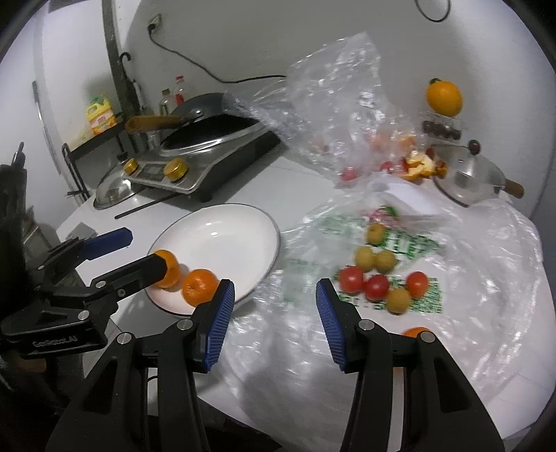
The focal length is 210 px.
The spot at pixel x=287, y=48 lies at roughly 48 centimetres from the camera.
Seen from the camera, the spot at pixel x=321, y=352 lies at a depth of 16 centimetres.
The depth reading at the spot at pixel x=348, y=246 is 25 centimetres.
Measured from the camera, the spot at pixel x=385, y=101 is 30 centimetres away.
